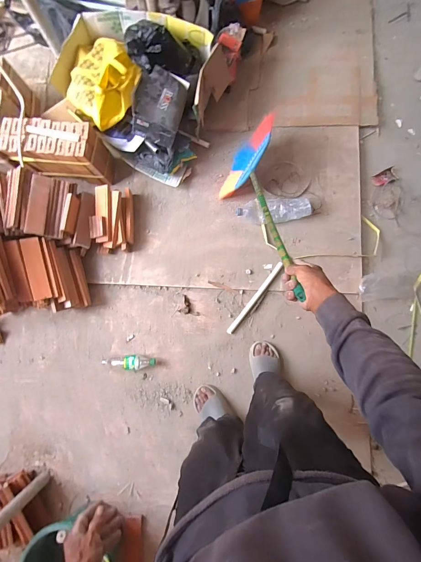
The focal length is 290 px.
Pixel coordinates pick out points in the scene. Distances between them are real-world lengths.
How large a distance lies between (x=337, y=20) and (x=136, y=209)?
1229 mm

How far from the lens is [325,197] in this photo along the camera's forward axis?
122.0cm

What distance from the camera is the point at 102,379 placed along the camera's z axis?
46.50 inches

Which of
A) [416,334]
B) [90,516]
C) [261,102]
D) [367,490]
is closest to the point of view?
[367,490]

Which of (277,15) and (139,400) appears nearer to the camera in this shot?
(139,400)

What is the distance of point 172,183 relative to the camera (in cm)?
123.7

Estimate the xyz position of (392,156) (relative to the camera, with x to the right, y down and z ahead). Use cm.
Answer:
(77.7, -52.8, 124.2)

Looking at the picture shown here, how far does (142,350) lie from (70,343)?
30.2 centimetres

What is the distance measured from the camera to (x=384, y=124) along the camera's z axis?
1.248 m

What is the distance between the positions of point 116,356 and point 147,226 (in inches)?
21.97

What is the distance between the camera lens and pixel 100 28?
1.108 meters

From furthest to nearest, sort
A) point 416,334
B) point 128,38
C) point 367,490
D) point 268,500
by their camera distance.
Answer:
point 416,334
point 128,38
point 268,500
point 367,490

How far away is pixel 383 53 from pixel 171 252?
1277 millimetres

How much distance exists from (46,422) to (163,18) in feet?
5.346

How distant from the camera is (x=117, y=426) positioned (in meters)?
1.154

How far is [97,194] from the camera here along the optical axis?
3.807 ft

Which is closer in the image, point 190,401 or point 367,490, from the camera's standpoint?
point 367,490

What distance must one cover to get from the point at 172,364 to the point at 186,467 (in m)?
0.636

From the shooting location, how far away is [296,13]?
1312 mm

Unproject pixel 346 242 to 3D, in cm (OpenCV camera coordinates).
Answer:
(56.0, -15.7, 120.1)

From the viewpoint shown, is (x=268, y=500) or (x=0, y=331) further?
(x=0, y=331)

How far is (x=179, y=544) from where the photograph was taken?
0.361 meters

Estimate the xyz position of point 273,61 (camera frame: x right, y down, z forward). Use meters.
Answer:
(0.279, -0.967, 1.288)
